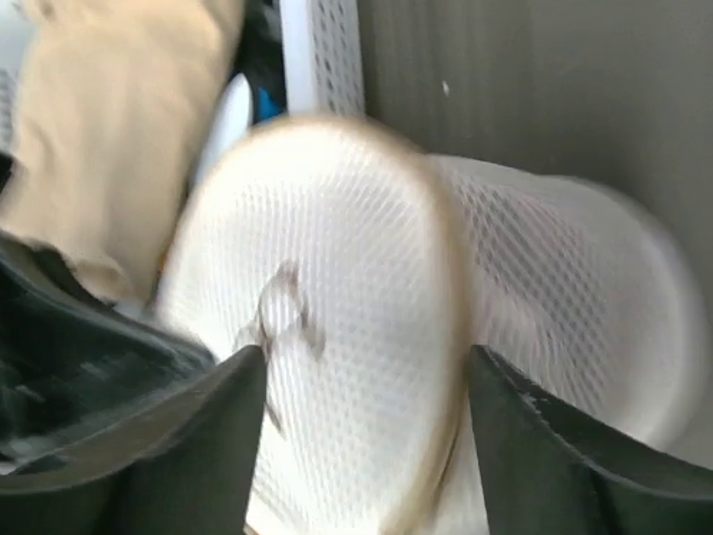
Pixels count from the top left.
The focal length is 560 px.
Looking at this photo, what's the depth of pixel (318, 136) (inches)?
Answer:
Depth: 7.4 in.
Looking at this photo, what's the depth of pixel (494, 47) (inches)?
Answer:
Depth: 12.0 in.
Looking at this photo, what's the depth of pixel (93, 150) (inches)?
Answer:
Depth: 14.1 in.
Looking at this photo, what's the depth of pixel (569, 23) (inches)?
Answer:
Depth: 11.1 in.
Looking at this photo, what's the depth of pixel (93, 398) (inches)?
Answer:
Depth: 9.5 in.
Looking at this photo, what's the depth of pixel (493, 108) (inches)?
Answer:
Depth: 12.1 in.
